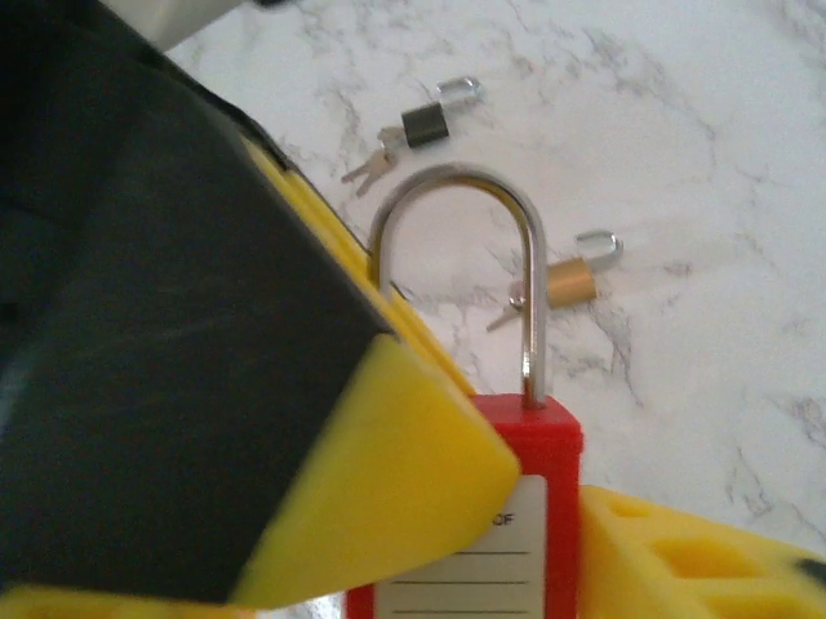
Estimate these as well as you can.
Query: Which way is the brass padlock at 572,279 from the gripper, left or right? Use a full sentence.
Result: The lateral correction needed for the brass padlock at 572,279 is to the right.
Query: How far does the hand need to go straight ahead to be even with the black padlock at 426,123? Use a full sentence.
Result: For the fingertips to be even with the black padlock at 426,123, the arm must advance 29.4 centimetres.
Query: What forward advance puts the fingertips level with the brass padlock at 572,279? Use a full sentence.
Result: To be level with the brass padlock at 572,279, the gripper must still advance 18.0 centimetres.
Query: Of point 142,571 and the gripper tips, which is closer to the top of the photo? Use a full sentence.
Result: The gripper tips are closer to the top edge than point 142,571.
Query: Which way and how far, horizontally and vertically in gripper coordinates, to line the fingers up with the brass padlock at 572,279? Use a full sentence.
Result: To center the brass padlock at 572,279 on the tool axis, the gripper moves 8.1 centimetres to the right and 2.2 centimetres down.
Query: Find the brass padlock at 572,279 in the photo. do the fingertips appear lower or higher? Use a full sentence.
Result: In the photo, the fingertips appear lower than the brass padlock at 572,279.
